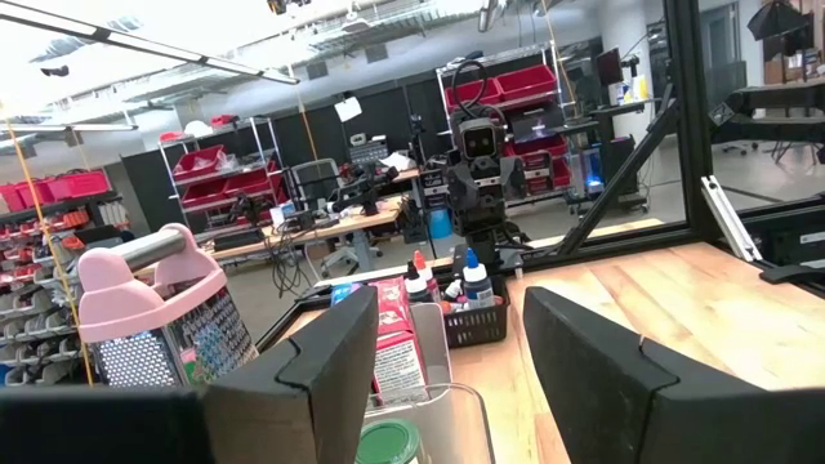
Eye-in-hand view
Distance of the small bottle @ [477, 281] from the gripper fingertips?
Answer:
419 mm
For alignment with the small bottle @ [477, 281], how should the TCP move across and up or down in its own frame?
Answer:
right: 65 mm; down: 176 mm
